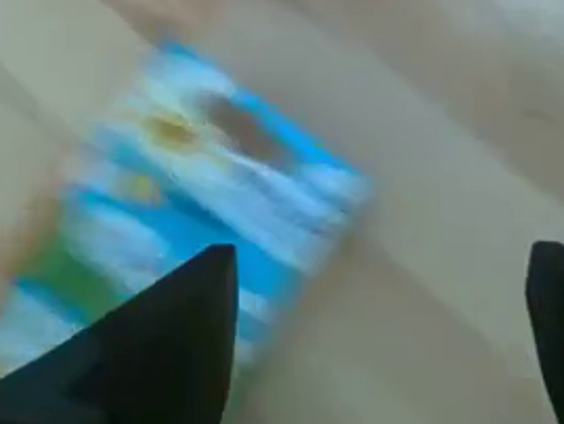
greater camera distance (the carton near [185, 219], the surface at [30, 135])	The surface at [30, 135]
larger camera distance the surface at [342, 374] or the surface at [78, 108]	The surface at [78, 108]
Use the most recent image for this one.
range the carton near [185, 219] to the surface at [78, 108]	8.4 cm
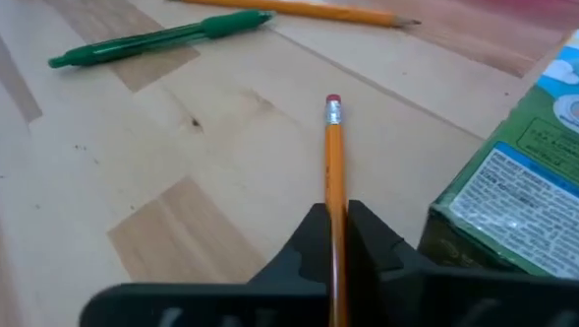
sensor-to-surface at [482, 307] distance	3.4 cm
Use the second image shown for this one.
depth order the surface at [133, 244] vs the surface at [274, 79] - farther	The surface at [274, 79]
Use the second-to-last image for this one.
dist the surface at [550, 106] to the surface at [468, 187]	3.4 cm
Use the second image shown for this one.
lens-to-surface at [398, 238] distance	7.7 cm
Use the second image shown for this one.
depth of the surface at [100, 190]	11.1 cm
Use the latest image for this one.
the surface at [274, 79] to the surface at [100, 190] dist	7.6 cm
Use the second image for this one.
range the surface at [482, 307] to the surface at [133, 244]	9.5 cm
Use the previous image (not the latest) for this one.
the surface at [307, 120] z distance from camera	22.4 cm
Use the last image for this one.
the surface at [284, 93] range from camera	12.4 cm
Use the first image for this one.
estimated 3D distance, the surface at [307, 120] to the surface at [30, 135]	11.7 cm
